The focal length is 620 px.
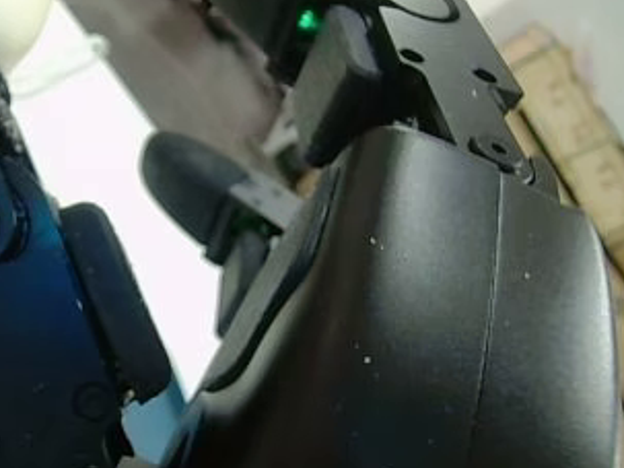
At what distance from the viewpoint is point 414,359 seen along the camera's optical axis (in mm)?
60

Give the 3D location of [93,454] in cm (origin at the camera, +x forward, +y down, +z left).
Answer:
(6.6, 2.5, 2.4)

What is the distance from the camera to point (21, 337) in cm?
6.6

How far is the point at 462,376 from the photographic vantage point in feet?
0.201

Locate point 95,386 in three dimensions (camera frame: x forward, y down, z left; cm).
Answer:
(6.7, 1.8, 2.5)

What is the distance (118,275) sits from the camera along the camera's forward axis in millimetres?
73

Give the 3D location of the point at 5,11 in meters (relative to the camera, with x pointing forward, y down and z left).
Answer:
(0.140, -0.054, 0.073)

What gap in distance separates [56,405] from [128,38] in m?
2.838

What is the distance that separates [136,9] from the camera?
113.48 inches

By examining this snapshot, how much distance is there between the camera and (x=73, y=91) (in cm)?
45.8

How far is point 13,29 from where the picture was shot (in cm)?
14.2

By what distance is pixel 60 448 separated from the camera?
0.065m

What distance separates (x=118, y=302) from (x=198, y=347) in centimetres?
36.5

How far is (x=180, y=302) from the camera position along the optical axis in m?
0.435
